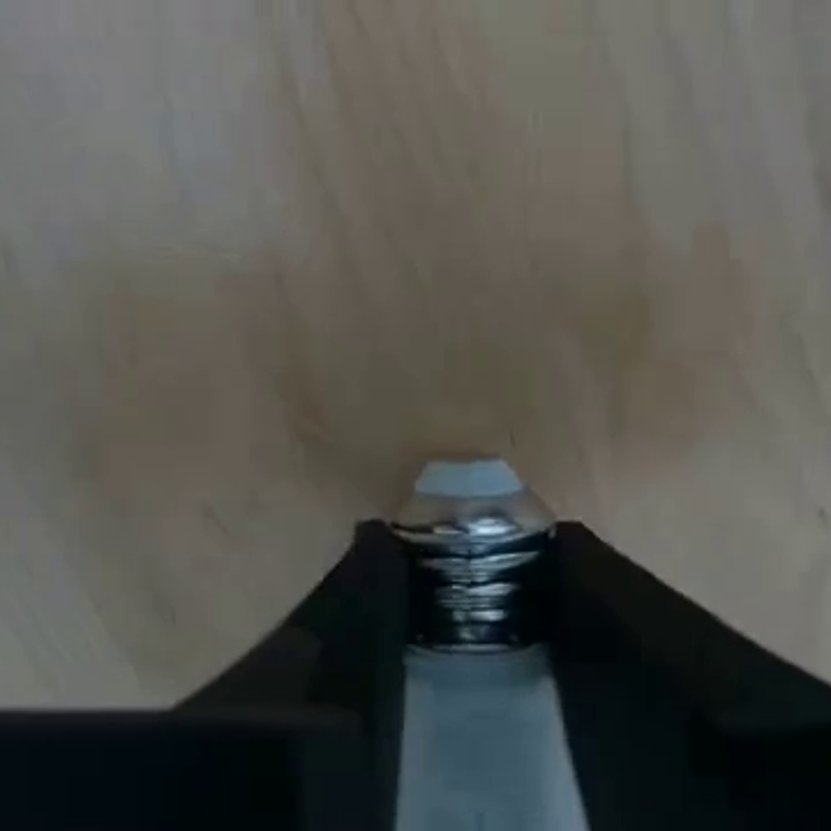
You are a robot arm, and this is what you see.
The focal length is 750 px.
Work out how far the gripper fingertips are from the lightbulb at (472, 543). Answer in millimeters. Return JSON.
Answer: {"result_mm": 11}
